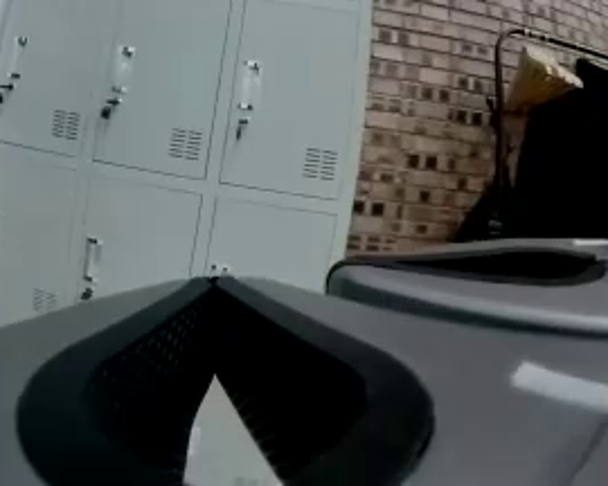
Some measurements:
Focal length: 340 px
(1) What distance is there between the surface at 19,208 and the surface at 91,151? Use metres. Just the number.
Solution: 0.243
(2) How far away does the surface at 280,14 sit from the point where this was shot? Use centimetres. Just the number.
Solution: 62.1
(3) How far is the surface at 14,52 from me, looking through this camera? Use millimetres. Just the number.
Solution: 519
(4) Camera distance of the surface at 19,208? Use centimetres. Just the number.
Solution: 62.9
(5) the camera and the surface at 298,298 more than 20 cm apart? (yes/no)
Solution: no
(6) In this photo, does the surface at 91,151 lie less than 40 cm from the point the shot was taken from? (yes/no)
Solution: no
